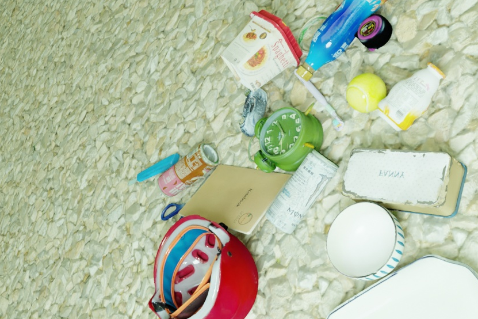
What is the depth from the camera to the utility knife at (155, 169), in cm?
128.4
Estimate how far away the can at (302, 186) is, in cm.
91.7
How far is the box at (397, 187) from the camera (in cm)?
79.0
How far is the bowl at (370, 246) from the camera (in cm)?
79.1
